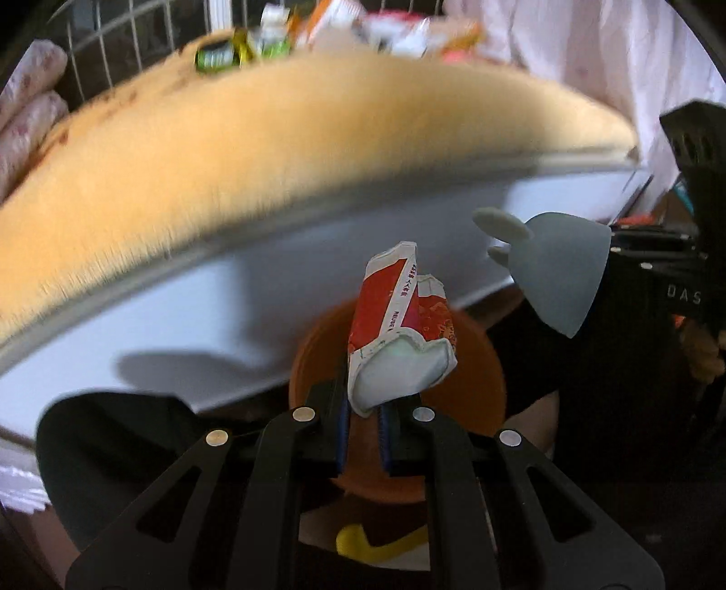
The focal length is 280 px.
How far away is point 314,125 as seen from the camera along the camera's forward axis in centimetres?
11.1

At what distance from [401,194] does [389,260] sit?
68 millimetres

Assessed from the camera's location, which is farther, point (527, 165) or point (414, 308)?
point (527, 165)

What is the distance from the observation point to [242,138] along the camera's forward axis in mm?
101

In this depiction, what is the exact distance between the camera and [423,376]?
84mm

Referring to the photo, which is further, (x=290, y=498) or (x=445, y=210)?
(x=445, y=210)

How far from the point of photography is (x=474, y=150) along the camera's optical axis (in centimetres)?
15.4

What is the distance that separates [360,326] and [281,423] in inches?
1.78

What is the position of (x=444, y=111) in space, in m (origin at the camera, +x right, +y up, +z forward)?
(0.046, 0.106, 0.132)

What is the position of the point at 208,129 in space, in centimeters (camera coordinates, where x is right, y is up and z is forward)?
(-7.2, 7.6, 9.6)

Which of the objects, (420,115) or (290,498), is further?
(420,115)

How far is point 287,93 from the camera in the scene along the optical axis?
11.1 centimetres

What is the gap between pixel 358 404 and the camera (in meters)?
0.09

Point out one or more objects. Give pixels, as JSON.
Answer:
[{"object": "platform", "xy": [204, 299]}, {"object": "white curtain", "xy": [589, 60]}, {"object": "orange bin", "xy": [476, 386]}, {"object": "grey-blue cup", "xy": [558, 272]}]

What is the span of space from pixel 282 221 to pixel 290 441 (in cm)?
11.0

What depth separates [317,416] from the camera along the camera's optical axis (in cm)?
7.6

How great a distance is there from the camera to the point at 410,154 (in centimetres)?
13.8

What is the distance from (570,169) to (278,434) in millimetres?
370
